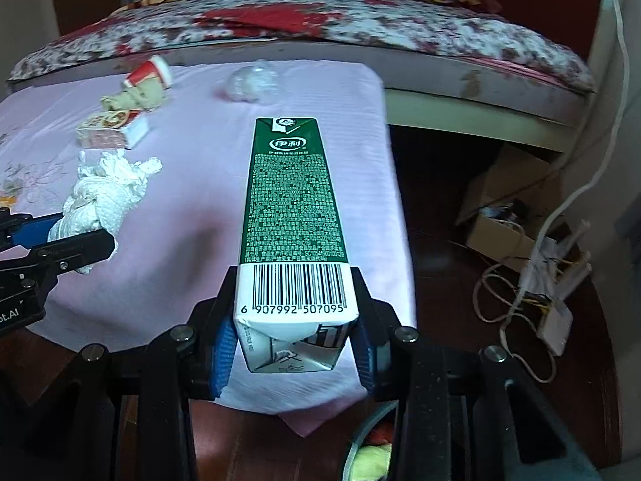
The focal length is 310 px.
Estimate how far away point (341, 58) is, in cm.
61.2
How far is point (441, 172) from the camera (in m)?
1.00
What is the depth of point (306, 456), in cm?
41.8
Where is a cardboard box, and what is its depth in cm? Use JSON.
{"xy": [295, 312], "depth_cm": 8.6}
